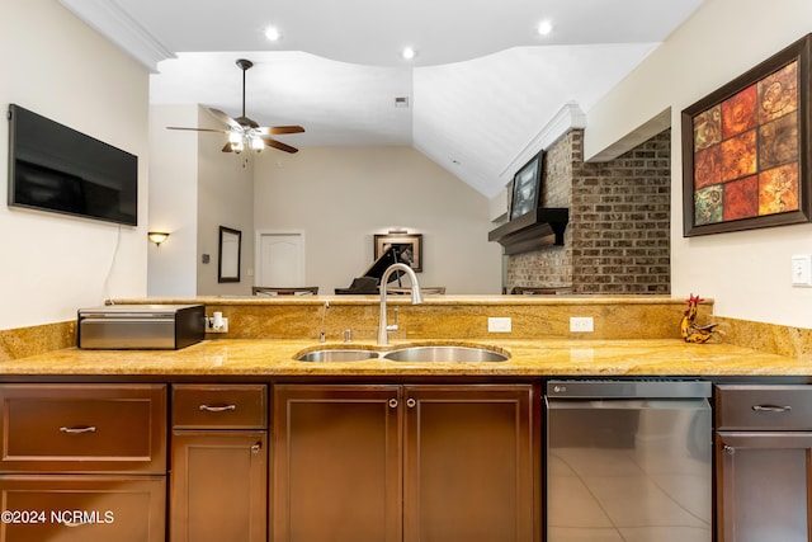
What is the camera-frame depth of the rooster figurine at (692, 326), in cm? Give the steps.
Edges: (697, 296), (697, 343)
Physical size parallel to the image plane ≈ 22.6 cm
Size in the image = 343 − 296 = 47 px
Focal length ≈ 440 px
Depth = focal length × physical size ÷ size in the image = 440 × 22.6 ÷ 47 = 211.6 cm
